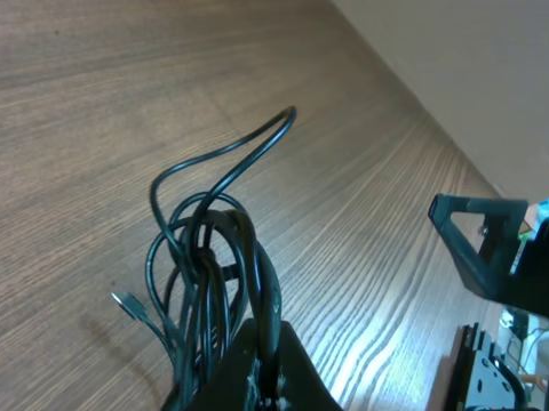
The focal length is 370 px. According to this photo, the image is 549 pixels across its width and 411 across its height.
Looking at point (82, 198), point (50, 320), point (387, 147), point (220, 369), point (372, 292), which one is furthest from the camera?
point (387, 147)

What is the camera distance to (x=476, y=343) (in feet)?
1.475

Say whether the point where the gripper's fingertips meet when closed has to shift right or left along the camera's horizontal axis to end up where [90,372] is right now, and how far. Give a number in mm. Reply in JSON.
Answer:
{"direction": "left", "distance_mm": 119}

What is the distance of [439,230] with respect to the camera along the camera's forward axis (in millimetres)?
225

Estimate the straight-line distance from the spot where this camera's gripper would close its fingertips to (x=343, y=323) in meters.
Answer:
0.304

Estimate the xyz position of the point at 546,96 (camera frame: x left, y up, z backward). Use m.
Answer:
(-0.472, 0.190, -0.643)

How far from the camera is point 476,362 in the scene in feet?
1.386

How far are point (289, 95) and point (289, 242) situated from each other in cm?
23.1

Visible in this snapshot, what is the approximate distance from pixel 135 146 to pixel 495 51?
25.24 inches

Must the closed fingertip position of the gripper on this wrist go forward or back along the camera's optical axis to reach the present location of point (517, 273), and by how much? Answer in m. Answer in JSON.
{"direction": "forward", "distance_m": 0.138}

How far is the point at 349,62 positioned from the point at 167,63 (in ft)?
1.221

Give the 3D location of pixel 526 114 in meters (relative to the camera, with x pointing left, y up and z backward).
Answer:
(-0.457, 0.165, -0.671)

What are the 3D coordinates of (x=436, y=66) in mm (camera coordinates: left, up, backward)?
(-311, 267, -713)

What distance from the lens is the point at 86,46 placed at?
0.363 m

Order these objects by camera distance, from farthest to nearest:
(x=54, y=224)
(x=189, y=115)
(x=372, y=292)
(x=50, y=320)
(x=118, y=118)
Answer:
(x=372, y=292) → (x=189, y=115) → (x=118, y=118) → (x=54, y=224) → (x=50, y=320)

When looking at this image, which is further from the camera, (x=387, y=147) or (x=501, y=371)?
(x=387, y=147)

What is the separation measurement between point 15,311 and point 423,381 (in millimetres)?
388

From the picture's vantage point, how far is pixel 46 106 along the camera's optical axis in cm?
31.1

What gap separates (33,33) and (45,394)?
30.9 centimetres

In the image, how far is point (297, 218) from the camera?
16.19 inches

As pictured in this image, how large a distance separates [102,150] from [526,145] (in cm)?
72.9

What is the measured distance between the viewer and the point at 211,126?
0.404m

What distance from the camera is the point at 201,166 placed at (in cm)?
37.2

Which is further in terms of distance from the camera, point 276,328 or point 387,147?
point 387,147

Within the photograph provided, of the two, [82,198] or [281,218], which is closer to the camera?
[82,198]

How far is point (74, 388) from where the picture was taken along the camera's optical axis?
23.2 cm

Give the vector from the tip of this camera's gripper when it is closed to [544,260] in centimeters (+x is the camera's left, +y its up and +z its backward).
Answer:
(-16.7, 0.0, -13.0)
